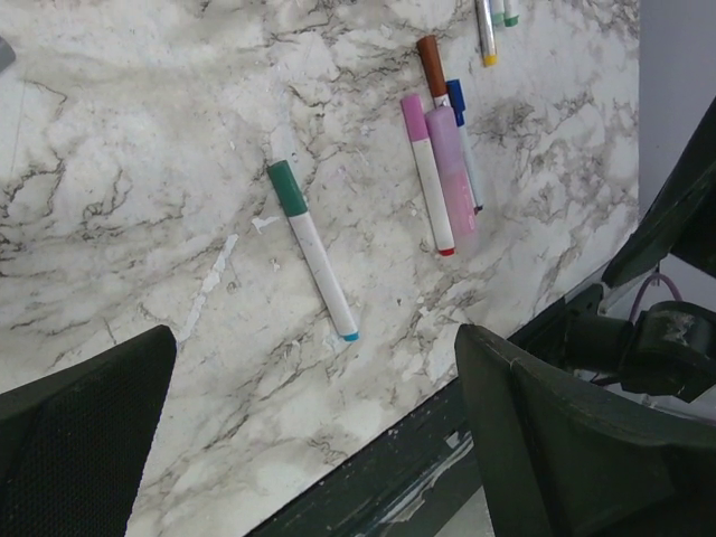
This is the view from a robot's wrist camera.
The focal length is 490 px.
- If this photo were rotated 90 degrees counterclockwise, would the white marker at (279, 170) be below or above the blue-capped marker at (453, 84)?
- Below.
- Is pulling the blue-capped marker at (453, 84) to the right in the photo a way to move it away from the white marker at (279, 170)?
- Yes.
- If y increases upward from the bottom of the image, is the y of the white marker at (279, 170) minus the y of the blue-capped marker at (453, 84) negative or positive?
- Negative.
